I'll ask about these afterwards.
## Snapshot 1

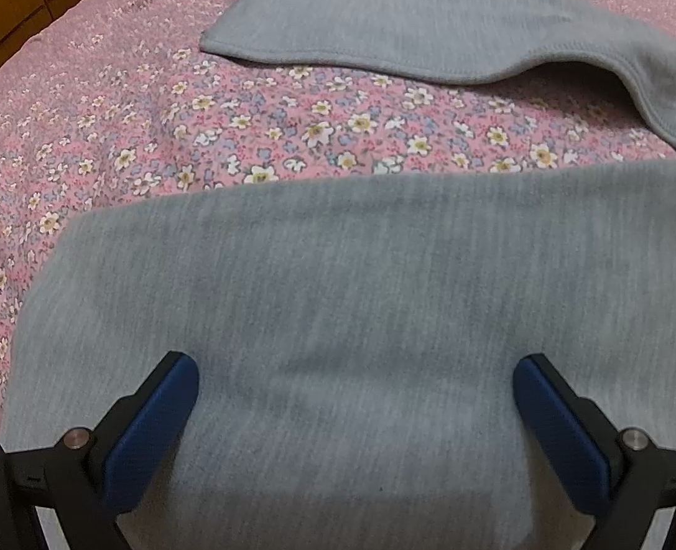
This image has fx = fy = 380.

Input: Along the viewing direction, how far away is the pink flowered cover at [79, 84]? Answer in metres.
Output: 0.182
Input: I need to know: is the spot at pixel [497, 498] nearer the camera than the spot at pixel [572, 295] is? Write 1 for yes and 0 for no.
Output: 1
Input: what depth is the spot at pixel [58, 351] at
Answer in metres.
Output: 0.110
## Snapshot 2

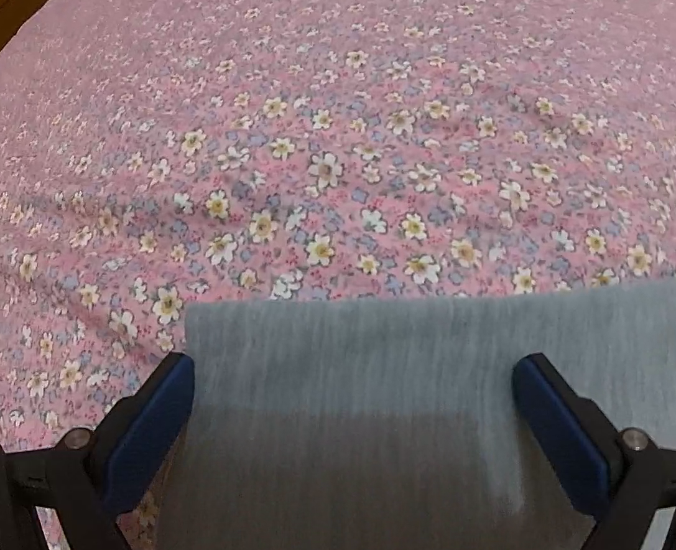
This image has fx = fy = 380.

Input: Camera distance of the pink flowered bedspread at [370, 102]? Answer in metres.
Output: 0.135
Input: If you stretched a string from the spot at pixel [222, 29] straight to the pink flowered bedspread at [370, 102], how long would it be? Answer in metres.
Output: 0.113
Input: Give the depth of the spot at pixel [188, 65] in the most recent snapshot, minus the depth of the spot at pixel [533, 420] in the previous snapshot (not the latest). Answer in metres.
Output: 0.076
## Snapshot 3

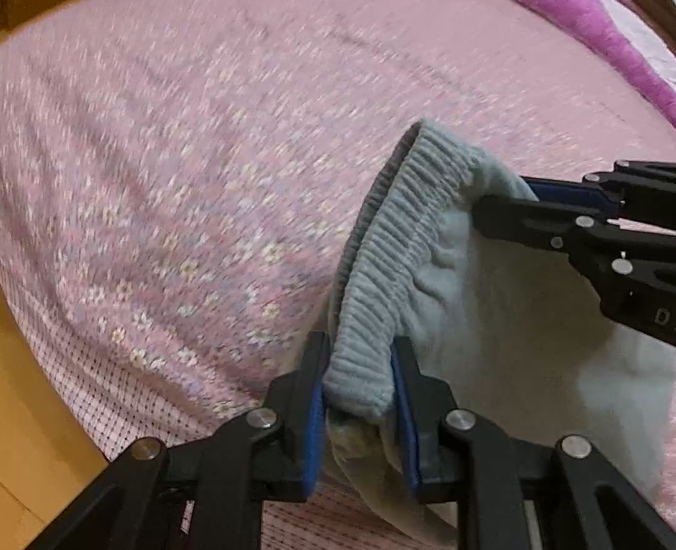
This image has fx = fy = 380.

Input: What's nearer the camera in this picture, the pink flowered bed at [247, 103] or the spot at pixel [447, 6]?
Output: pink flowered bed at [247, 103]
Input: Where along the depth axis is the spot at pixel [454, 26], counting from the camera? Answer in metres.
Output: 0.567
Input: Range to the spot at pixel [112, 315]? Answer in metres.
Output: 0.201
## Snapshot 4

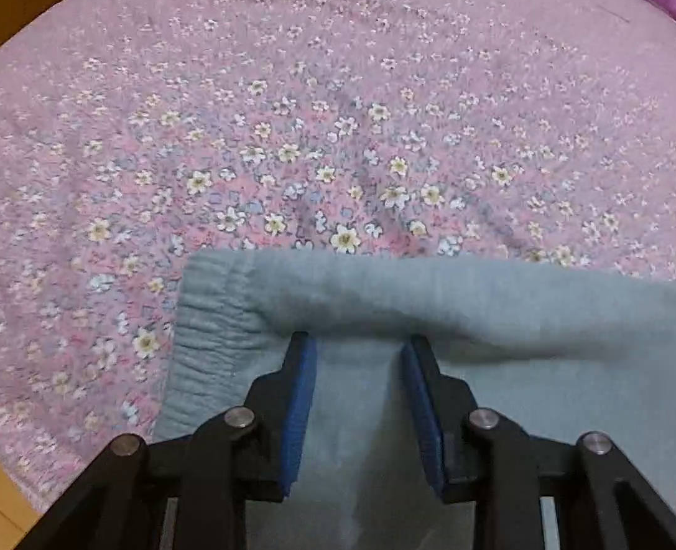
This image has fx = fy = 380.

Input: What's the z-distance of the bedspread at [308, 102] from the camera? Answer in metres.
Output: 0.193
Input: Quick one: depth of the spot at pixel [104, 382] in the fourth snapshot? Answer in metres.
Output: 0.130
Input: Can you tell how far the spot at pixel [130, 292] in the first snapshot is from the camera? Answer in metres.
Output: 0.119
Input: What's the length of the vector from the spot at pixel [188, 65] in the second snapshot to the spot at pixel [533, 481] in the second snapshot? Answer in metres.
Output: 0.218
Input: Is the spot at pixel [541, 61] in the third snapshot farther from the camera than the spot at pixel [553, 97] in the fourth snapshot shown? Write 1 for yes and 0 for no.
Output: 1
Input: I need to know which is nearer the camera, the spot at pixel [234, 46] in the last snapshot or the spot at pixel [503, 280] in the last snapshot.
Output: spot at pixel [503, 280] in the last snapshot
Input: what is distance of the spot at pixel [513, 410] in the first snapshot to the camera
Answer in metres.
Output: 0.092
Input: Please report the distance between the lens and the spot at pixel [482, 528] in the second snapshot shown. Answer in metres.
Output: 0.075
